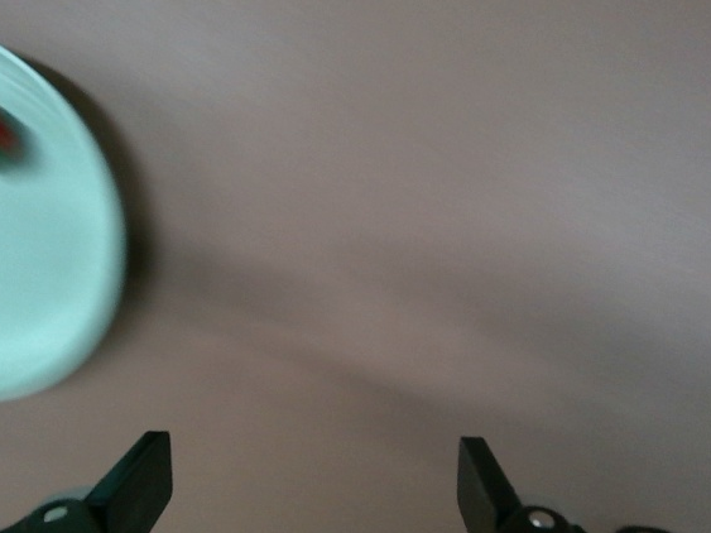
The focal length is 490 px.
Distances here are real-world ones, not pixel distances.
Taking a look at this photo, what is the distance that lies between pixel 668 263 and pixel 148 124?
0.292m

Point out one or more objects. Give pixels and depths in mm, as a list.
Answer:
- plate (25,298): 278 mm

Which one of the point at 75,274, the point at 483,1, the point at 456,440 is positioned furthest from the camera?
the point at 456,440

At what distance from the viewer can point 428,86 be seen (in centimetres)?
25.4

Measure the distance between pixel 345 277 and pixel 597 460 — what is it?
190 millimetres

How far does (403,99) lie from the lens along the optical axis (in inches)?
10.07

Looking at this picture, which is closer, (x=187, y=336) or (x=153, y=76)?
(x=153, y=76)

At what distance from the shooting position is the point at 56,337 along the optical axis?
275 mm

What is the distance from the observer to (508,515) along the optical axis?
0.364 feet

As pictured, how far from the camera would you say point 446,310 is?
0.912 feet

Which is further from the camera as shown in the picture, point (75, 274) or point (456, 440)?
point (456, 440)

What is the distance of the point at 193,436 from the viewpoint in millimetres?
299

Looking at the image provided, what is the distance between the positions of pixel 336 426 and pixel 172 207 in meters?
0.160

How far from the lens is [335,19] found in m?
0.249

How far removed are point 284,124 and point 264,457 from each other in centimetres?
20.0

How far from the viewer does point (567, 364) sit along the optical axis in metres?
0.282

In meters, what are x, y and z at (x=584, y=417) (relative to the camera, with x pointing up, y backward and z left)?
(-0.090, -0.289, -0.135)

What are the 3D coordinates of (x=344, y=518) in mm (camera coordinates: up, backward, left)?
(-161, -308, 7)
